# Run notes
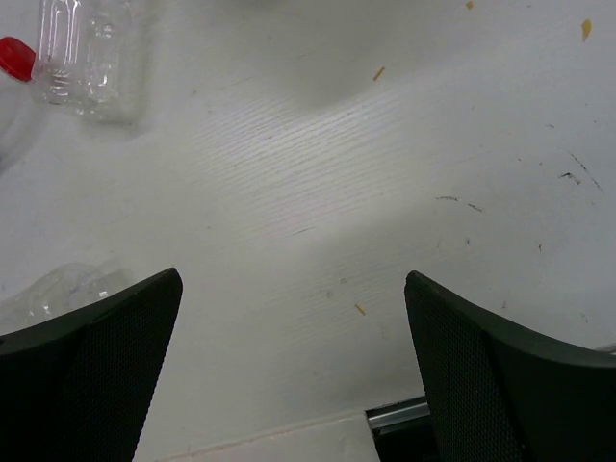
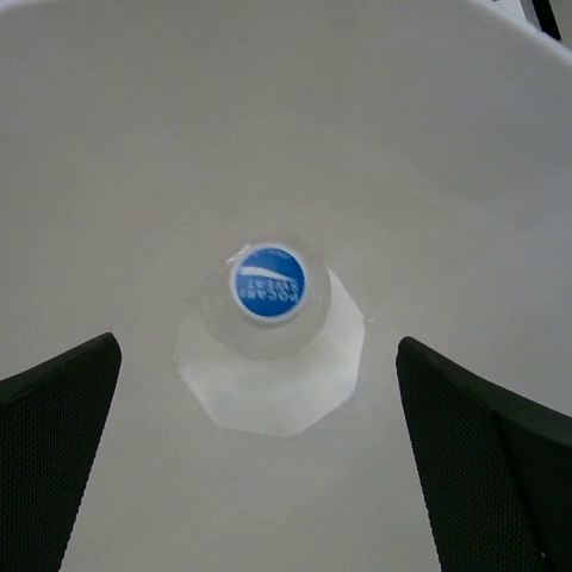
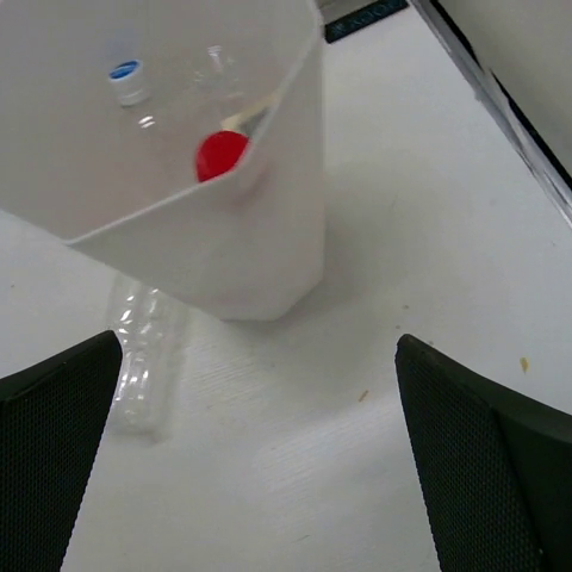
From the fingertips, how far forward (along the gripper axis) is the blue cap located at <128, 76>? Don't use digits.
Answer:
twenty-six centimetres
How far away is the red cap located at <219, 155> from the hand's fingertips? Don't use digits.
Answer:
twelve centimetres
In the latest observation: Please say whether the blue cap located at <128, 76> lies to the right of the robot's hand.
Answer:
no
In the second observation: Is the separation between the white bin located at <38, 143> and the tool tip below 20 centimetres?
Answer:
yes
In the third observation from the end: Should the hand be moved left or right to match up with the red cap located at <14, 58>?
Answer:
left
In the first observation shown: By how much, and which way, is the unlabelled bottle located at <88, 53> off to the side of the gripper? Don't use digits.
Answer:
nineteen centimetres to the left
